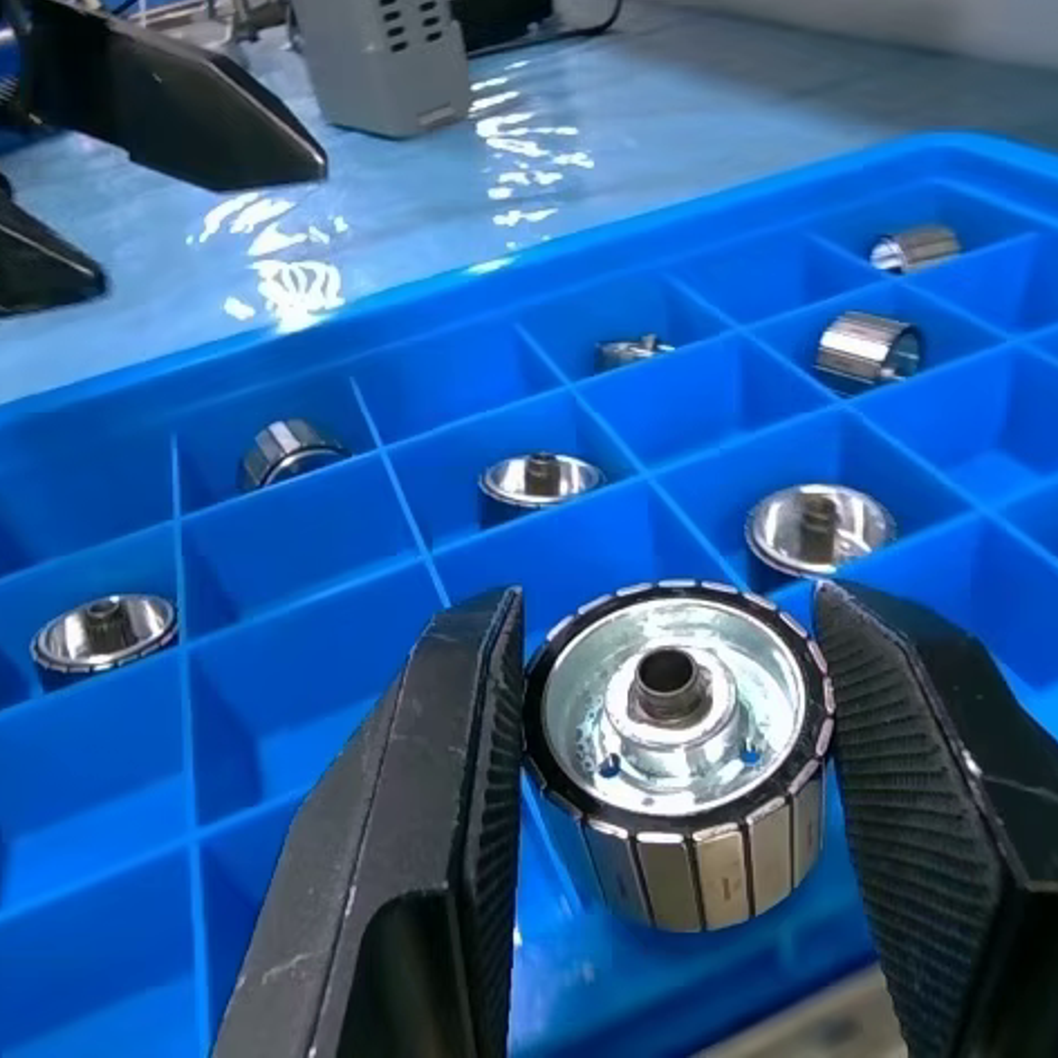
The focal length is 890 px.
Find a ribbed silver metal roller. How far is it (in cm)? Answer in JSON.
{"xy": [682, 754], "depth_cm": 9.4}
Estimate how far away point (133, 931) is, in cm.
14.9
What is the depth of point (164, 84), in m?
0.186
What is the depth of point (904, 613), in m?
0.092
